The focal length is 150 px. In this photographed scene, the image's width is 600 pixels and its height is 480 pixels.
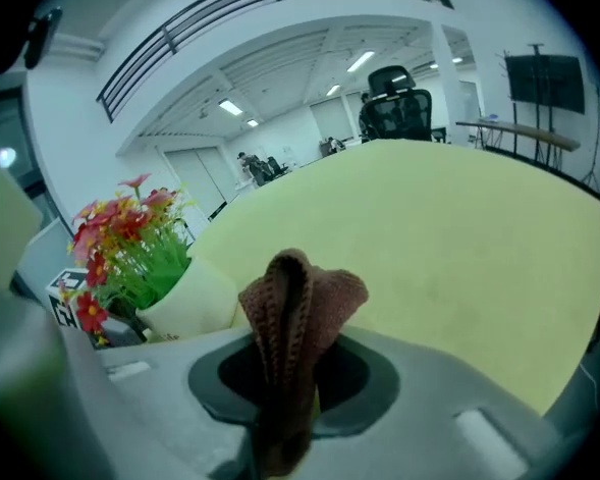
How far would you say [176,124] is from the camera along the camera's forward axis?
244.3 cm

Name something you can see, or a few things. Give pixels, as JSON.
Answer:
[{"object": "cloth", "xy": [295, 297]}]

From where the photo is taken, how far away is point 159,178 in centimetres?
233.9

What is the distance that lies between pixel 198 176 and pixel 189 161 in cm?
51.6

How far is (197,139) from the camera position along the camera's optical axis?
382.2 centimetres

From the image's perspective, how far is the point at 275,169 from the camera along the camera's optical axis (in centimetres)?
639.1

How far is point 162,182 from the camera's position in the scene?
2.403 metres

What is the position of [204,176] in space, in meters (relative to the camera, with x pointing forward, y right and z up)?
(4.122, -2.949, 1.973)

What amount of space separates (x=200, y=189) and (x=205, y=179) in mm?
515

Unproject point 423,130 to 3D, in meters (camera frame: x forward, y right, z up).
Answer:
(0.806, 0.891, 0.790)

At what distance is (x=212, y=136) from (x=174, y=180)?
311.0 cm

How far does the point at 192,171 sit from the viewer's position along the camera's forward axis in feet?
11.796

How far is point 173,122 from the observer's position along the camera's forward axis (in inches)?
89.71

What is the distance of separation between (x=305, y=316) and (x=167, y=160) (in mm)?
4294

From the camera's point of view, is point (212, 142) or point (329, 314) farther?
point (212, 142)

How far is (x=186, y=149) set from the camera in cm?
346.0
